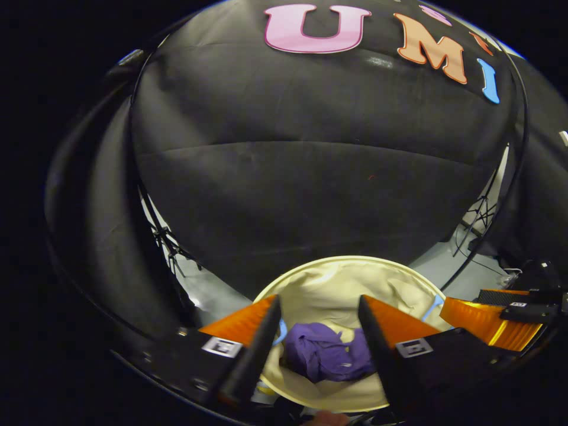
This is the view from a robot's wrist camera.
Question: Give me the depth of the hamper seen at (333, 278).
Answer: 36.1 cm.

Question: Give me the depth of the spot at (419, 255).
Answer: 72.8 cm.

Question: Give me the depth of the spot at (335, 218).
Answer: 54.0 cm.

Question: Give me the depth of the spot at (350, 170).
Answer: 45.8 cm.

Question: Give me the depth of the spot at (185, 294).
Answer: 64.4 cm.

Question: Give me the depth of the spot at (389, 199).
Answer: 51.1 cm.

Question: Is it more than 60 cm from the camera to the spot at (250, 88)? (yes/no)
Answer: No.

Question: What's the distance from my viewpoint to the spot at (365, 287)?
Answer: 36.2 cm.

